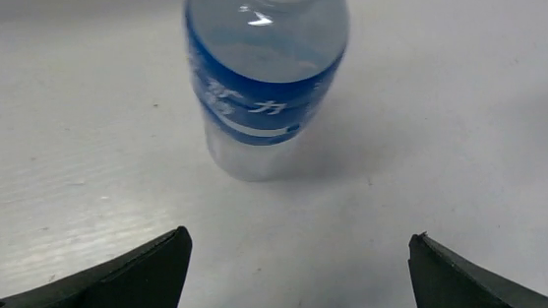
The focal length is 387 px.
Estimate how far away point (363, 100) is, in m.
0.318
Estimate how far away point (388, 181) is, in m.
0.312
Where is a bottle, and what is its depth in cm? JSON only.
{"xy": [267, 65], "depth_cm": 13.0}
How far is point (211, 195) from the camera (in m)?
0.281
